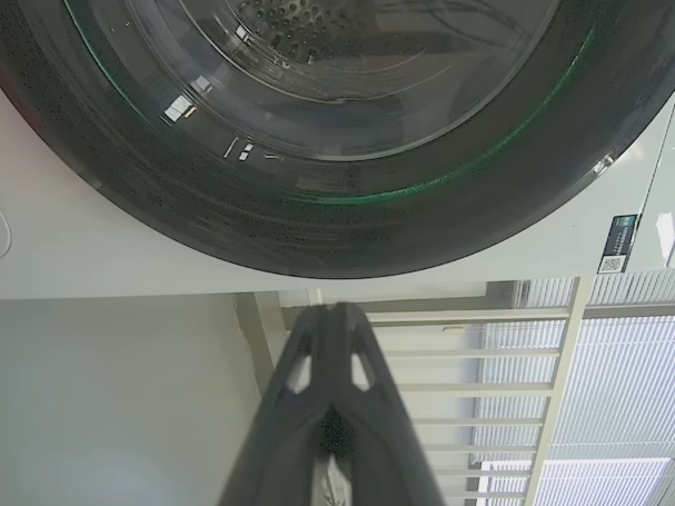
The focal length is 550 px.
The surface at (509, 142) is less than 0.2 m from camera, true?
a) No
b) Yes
a) No
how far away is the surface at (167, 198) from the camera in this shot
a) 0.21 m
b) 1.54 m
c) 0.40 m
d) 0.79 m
c) 0.40 m
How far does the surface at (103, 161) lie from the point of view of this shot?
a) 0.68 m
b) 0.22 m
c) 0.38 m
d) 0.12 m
c) 0.38 m
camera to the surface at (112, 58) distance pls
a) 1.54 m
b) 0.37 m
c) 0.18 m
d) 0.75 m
b) 0.37 m
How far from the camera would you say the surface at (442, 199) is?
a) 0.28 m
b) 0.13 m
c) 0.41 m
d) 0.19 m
c) 0.41 m
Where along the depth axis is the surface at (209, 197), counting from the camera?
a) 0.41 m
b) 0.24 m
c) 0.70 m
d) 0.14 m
a) 0.41 m
